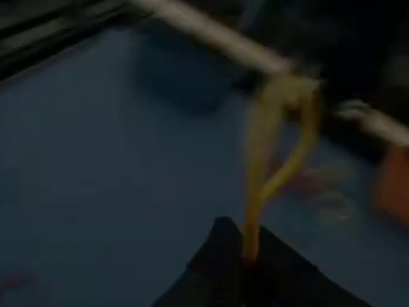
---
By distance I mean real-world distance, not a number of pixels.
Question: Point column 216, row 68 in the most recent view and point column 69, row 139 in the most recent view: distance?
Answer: My estimate is 0.258 m.

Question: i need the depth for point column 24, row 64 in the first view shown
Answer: It's 0.484 m away.

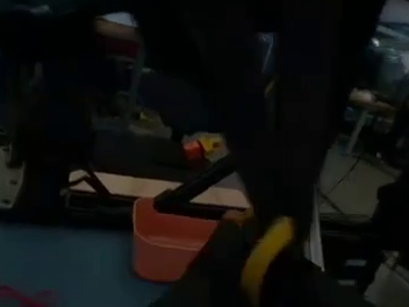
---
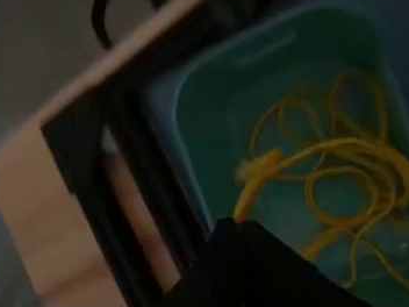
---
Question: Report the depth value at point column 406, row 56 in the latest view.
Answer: Estimated at 0.209 m.

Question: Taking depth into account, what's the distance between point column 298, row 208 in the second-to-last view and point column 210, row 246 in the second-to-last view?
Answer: 0.022 m or so.

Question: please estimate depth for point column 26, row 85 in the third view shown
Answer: That's 1.532 m.

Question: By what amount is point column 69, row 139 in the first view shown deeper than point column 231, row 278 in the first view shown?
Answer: 0.352 m.

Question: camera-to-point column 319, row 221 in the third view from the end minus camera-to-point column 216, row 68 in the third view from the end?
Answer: -0.117 m, approximately.

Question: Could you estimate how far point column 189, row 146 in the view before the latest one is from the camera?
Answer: The camera is 1.505 m from point column 189, row 146 in the view before the latest one.

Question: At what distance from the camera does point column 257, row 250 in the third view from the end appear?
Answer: I'd say 0.085 m.

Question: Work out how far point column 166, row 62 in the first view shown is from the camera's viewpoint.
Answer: 0.504 m.

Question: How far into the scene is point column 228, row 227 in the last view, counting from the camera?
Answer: About 0.100 m from the camera.

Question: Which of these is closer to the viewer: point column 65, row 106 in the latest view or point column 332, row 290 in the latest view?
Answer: Looks like point column 332, row 290 in the latest view.

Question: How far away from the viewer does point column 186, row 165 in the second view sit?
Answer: 1.463 m.

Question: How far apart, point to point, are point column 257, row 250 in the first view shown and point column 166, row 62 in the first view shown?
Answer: About 0.447 m.

